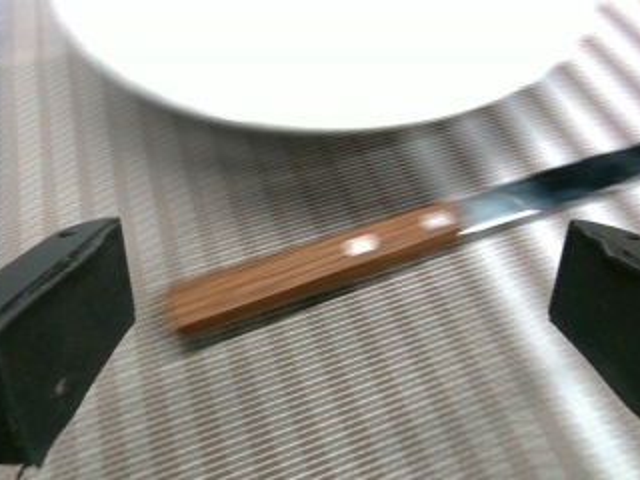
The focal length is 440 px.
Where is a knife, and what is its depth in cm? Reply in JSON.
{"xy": [233, 295], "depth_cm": 12.7}
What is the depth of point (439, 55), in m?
0.182
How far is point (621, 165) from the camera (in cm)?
16.2
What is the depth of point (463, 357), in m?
0.130
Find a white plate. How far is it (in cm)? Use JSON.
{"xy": [321, 65], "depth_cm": 18.7}
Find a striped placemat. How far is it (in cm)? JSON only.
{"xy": [409, 379], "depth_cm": 12.7}
